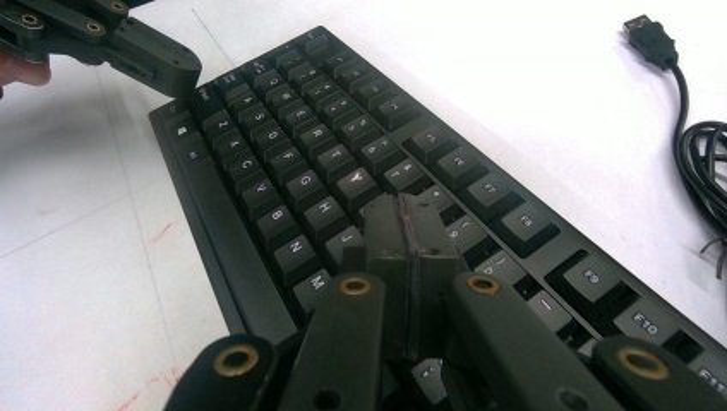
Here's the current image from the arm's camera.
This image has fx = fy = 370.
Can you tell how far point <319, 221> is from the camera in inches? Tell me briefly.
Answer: I'd say 6.1in.
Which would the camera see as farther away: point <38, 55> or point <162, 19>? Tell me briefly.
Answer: It would be point <162, 19>.
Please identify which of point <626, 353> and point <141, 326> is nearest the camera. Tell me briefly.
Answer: The closer one is point <626, 353>.
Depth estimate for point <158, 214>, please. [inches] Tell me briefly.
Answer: The camera is 7.8in from point <158, 214>.
